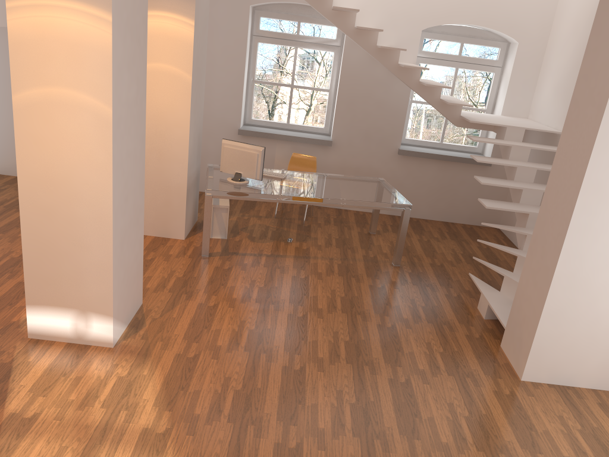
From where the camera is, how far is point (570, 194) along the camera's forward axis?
375cm

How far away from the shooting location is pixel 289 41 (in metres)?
7.39

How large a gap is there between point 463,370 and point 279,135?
436 centimetres

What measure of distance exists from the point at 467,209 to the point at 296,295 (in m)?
3.82

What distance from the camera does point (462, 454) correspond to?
3307 millimetres

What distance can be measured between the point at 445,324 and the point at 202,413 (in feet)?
8.19

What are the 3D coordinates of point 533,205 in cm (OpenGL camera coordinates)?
(245, 25, -565)

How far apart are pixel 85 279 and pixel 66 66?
144 cm

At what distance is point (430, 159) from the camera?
7.57 meters

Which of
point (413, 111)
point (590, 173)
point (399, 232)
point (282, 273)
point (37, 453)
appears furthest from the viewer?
point (413, 111)

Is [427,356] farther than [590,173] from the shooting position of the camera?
Yes

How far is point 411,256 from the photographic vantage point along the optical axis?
6374mm

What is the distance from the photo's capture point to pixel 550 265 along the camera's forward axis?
392 centimetres

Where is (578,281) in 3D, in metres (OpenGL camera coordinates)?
(2.01, -0.39, -3.86)

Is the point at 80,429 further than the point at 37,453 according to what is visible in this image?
Yes

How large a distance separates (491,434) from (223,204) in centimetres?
374

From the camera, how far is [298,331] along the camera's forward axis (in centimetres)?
445

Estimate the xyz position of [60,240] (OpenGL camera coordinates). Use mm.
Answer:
(-1677, -80, -3631)

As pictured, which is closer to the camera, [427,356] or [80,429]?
[80,429]

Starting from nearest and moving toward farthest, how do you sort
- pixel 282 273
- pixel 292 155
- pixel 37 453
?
pixel 37 453 < pixel 282 273 < pixel 292 155

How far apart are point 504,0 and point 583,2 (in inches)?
39.0

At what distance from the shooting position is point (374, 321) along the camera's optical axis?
15.6 ft

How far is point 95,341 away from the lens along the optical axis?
390cm
